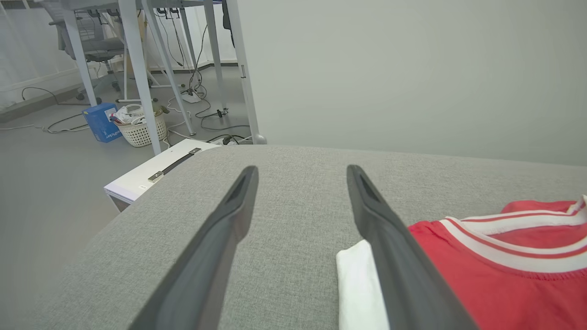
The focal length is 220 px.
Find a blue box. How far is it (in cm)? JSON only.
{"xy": [96, 115], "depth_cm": 121.0}
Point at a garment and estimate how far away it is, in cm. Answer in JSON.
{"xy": [508, 257], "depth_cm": 17.3}
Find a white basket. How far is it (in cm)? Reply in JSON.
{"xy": [135, 132], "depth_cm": 117.5}
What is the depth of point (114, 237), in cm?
26.6
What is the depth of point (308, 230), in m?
0.240
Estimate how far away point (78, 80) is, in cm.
216.9
